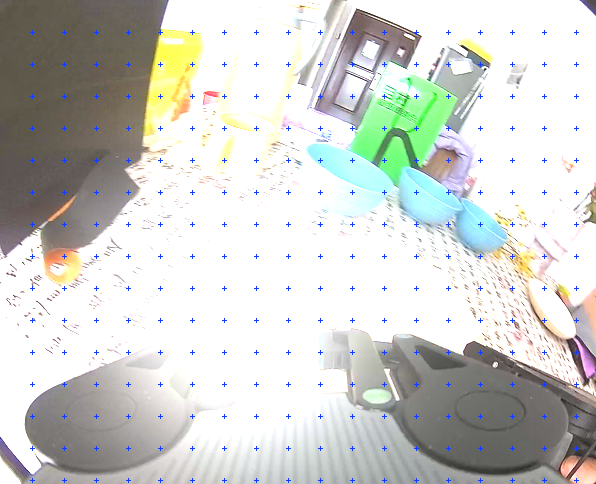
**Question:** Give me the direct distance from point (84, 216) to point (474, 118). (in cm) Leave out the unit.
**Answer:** 319.9

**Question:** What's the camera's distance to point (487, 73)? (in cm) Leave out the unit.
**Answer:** 206.6

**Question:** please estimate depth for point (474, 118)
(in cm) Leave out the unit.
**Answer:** 224.8

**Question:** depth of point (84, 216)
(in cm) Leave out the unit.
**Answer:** 23.2

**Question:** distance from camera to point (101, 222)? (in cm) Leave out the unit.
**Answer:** 24.3

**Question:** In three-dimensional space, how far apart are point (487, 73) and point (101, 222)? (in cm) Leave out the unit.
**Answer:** 350.8

